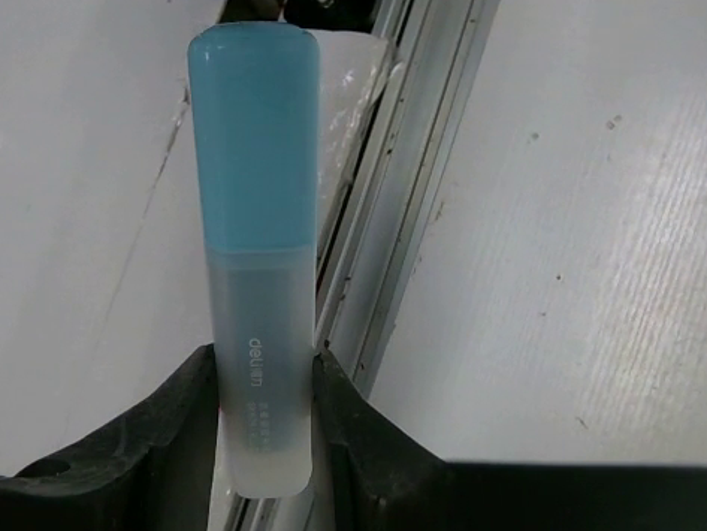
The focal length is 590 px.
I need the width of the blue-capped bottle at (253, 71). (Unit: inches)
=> 0.9 inches
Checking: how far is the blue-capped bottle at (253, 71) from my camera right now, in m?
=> 0.099 meters
